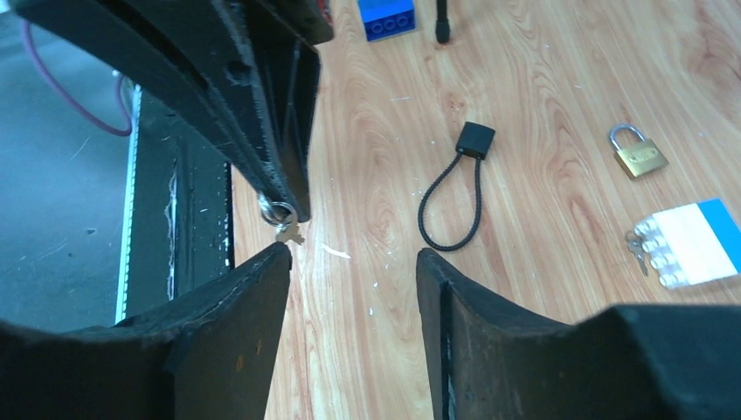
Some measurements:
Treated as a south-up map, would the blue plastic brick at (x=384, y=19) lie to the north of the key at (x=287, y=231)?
no
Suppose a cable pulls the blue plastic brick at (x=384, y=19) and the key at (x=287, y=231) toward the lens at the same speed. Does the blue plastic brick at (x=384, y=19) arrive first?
no
